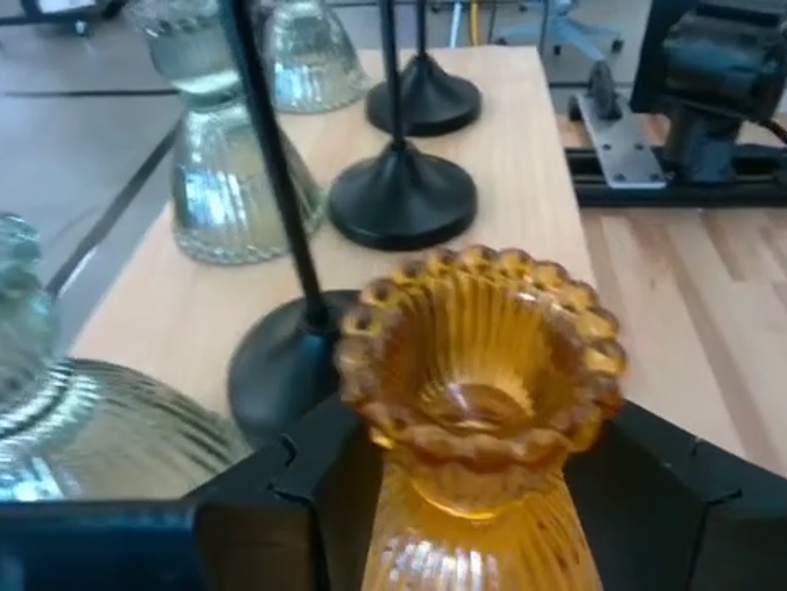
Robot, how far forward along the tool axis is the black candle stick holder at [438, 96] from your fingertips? 8.7 inches.
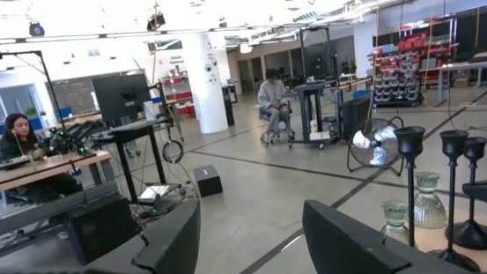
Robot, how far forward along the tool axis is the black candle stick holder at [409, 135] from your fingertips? 8.0 inches.
